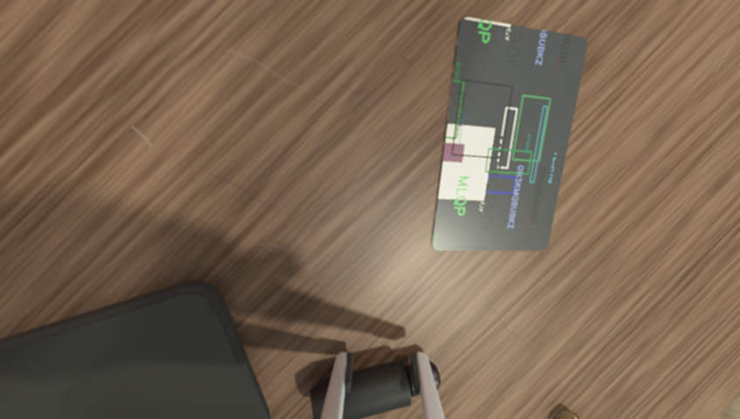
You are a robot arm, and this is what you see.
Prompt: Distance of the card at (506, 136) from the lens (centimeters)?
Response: 13.9 cm.

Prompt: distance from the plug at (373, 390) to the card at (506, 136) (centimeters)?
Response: 11.0 cm.

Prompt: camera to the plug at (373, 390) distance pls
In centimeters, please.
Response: 13.5 cm.

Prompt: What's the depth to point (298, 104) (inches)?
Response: 4.7 in.

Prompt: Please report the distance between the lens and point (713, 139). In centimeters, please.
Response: 16.3 cm.

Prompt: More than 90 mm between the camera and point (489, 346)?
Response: Yes.

